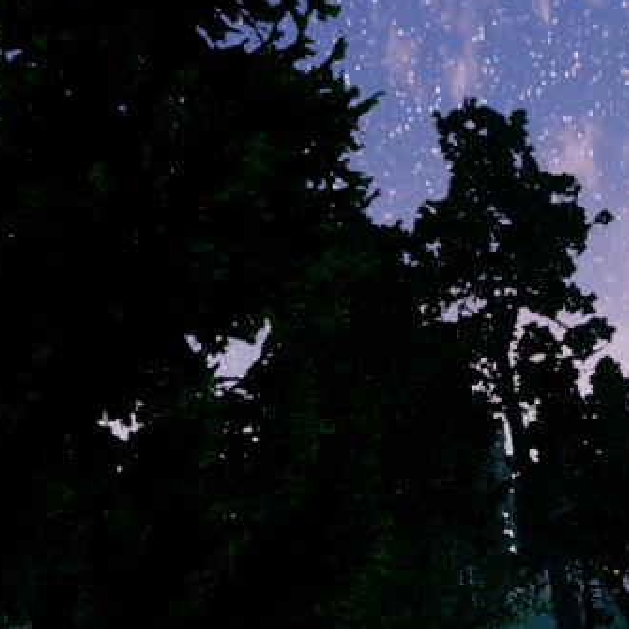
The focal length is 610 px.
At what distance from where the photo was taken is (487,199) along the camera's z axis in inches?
2250

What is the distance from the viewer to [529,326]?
43.9m

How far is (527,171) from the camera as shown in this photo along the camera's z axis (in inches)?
1970

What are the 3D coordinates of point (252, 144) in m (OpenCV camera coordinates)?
(-0.36, -1.11, 4.04)

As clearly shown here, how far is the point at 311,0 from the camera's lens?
9.26 meters

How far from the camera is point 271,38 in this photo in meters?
8.64

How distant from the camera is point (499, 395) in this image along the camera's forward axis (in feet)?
120

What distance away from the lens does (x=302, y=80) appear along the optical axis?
7.02m

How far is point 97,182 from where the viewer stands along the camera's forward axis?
3722 millimetres

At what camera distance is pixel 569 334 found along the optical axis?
42.2 meters
